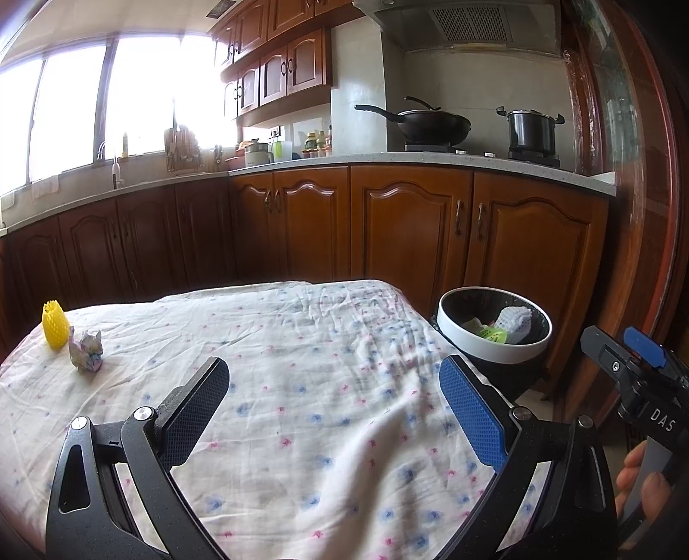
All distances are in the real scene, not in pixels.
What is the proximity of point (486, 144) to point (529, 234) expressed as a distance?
697 mm

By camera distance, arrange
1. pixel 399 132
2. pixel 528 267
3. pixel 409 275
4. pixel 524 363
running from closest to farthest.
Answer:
pixel 524 363 → pixel 528 267 → pixel 409 275 → pixel 399 132

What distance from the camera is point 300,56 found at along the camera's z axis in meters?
1.15

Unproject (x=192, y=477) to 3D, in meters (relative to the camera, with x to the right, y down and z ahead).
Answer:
(-0.118, 0.166, 0.158)

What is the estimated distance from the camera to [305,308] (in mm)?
448

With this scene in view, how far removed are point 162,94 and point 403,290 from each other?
2.27m

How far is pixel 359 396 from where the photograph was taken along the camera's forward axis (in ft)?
0.87

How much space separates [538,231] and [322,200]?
0.81 m

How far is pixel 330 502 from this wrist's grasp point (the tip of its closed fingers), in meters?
0.13

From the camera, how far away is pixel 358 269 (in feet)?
3.48

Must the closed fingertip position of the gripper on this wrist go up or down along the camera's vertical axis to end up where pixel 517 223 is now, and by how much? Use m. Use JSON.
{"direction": "up", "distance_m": 0.209}

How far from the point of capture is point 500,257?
68.7 cm

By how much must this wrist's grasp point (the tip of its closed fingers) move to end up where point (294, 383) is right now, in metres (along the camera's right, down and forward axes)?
(-0.041, 0.079, 0.154)

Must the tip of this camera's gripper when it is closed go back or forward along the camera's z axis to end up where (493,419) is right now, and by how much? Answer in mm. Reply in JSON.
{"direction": "back", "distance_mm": 69}

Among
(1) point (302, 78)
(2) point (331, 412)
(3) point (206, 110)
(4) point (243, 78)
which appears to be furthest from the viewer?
(3) point (206, 110)

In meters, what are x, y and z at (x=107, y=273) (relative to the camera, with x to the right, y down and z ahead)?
(-1.173, -0.051, 1.024)

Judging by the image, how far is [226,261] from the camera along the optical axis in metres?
1.60

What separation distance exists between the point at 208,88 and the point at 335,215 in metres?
1.89

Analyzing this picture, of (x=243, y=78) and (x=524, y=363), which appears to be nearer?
(x=524, y=363)

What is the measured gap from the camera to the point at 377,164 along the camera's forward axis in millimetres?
850

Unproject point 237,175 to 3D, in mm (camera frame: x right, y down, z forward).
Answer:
(-543, -625, 1389)

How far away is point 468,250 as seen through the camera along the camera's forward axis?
2.457 ft

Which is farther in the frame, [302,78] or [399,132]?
[302,78]

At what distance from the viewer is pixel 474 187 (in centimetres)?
67.0

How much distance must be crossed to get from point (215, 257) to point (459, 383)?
1655 millimetres

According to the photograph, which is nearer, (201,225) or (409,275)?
(409,275)

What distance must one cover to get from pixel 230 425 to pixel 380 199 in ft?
2.77
